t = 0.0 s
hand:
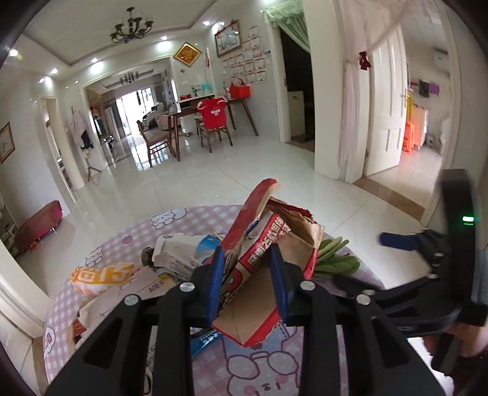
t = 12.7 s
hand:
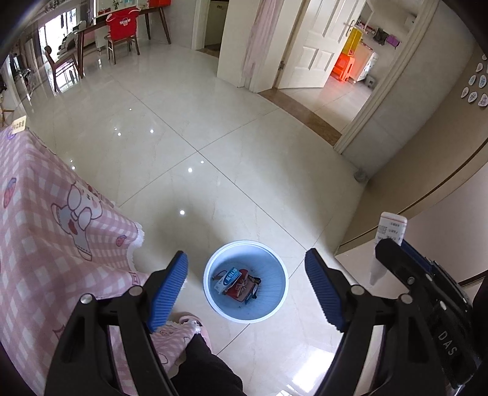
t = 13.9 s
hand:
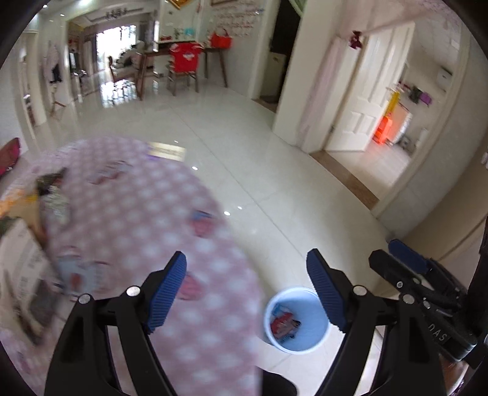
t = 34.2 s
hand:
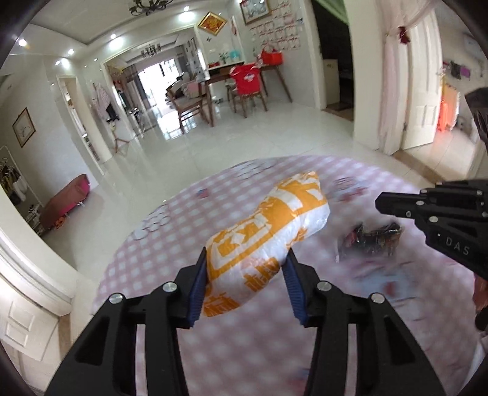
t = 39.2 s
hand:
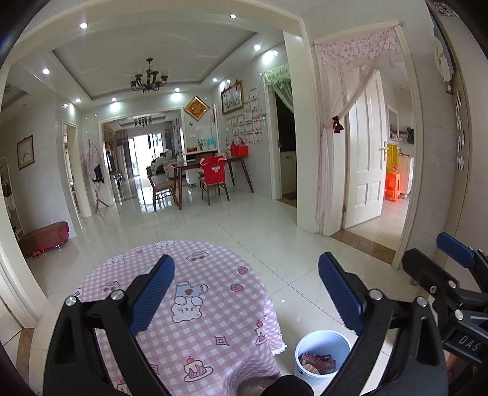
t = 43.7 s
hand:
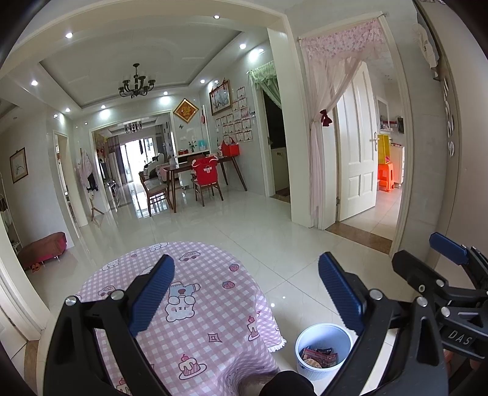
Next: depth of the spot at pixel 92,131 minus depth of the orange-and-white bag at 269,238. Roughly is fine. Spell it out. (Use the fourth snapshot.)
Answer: two hundred thirty-eight centimetres
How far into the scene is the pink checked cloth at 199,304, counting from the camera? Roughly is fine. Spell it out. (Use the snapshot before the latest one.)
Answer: thirty-six centimetres
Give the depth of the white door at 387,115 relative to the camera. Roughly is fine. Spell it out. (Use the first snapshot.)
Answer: one hundred thirty-two centimetres
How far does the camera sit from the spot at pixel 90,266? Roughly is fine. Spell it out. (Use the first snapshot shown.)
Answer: twenty-six centimetres
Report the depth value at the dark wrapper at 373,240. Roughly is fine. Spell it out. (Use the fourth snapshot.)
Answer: eighteen centimetres
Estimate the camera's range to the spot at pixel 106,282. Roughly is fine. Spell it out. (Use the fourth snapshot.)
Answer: twenty-one centimetres
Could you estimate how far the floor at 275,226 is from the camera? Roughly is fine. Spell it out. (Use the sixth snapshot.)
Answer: two hundred thirteen centimetres
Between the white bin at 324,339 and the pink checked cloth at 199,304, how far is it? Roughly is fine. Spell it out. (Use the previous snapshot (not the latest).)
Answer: sixty-seven centimetres
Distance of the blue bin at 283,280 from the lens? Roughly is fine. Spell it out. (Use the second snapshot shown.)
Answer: fifty-one centimetres
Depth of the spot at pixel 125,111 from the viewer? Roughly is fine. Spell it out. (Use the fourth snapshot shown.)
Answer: three hundred seventeen centimetres
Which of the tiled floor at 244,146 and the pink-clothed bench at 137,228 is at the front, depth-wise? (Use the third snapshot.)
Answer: the pink-clothed bench
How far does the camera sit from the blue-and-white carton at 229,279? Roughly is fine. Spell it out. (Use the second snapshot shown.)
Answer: sixty-four centimetres
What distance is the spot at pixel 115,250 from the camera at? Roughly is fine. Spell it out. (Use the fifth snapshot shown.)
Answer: one hundred eighty-two centimetres
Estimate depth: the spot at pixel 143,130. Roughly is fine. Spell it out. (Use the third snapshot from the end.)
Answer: three hundred sixty-five centimetres
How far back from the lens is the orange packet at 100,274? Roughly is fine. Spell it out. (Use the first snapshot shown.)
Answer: nineteen centimetres
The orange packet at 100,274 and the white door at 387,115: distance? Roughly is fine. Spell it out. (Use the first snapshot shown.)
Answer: two hundred twenty centimetres
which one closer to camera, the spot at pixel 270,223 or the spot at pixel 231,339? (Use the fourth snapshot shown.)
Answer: the spot at pixel 270,223
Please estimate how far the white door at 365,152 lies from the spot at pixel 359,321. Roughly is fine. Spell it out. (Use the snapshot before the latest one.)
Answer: two hundred sixteen centimetres
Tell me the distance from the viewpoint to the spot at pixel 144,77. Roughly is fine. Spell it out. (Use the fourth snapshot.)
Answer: three hundred fifty-eight centimetres
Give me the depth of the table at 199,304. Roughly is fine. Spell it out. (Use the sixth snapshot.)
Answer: thirty-six centimetres
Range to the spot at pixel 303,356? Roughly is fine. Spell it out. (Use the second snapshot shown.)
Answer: fifty-nine centimetres
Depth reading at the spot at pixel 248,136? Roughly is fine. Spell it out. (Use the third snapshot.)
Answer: one hundred sixty-four centimetres
